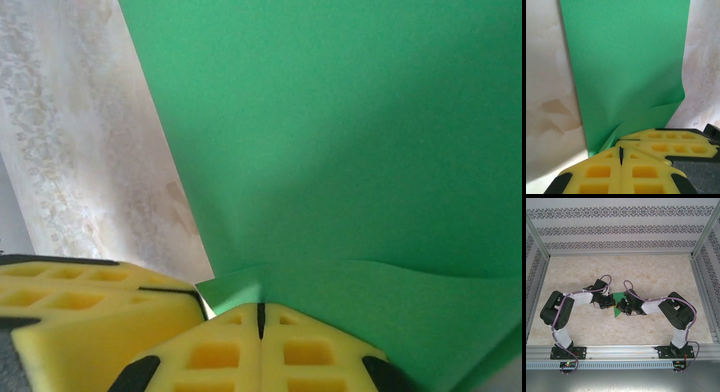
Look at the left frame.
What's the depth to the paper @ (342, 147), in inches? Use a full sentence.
The depth of the paper @ (342, 147) is 2.4 inches.

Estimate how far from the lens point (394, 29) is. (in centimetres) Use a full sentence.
The range from the camera to point (394, 29) is 4.9 centimetres.

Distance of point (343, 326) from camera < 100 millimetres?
yes

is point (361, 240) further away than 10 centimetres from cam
no

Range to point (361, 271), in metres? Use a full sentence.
From where the picture was taken, point (361, 271) is about 0.065 metres away.

